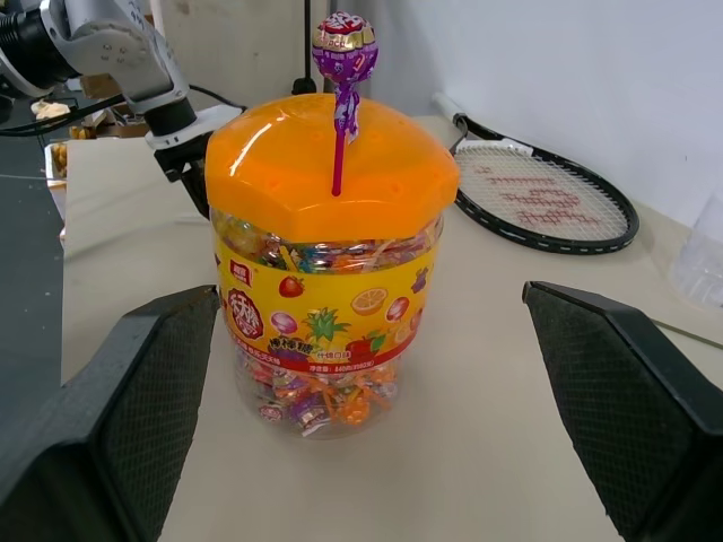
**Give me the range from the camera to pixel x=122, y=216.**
That's 554 mm.

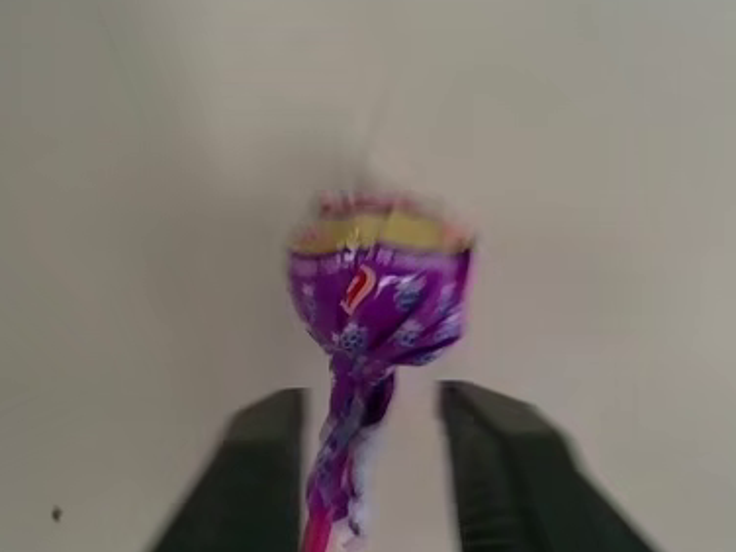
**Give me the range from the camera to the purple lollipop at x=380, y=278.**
That's 101 mm.

